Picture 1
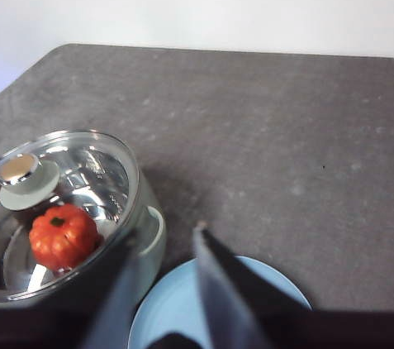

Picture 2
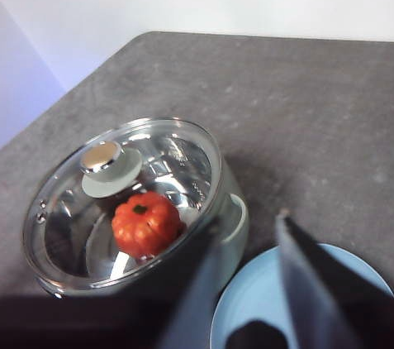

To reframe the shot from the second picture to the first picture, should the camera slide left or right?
Right.
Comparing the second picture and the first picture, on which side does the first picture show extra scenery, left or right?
Right.
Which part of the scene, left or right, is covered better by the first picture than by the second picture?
Right.
